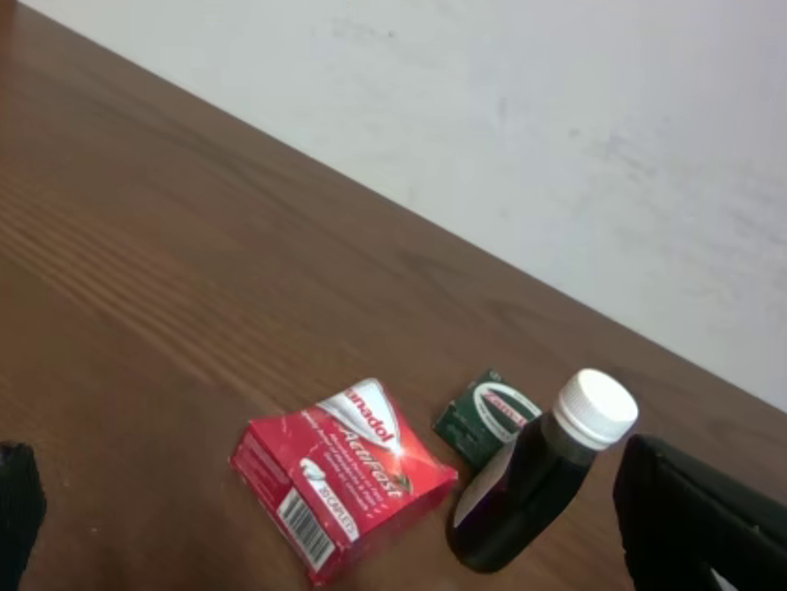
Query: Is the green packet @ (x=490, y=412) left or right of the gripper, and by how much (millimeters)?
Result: I'd say 105 millimeters to the right.
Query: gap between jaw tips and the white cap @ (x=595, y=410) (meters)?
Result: About 0.203 meters straight-line.
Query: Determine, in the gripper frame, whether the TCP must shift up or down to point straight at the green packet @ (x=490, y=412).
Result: In the tool frame, pointing straight at the green packet @ (x=490, y=412) requires the gripper to move down.
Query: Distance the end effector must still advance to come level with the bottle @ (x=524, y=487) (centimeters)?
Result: Something like 13.0 centimeters.
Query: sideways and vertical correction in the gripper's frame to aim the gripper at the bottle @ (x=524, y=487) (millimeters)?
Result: The sideways and vertical offset from the gripper's axis to the bottle @ (x=524, y=487) is 95 millimeters to the right and 142 millimeters down.
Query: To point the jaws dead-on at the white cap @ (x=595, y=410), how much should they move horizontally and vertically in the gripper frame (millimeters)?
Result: The sideways and vertical offset from the gripper's axis to the white cap @ (x=595, y=410) is 120 millimeters to the right and 99 millimeters down.
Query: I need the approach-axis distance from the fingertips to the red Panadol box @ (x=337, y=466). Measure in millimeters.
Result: The red Panadol box @ (x=337, y=466) is 132 millimeters ahead.
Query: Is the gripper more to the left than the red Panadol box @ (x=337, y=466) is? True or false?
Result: true
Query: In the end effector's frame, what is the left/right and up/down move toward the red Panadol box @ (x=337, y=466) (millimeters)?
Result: In the end effector's frame, pointing the fingers straight at the red Panadol box @ (x=337, y=466) calls for a shift of 11 millimeters to the right and 131 millimeters down.
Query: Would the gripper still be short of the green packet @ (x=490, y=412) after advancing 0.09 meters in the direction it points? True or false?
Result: true
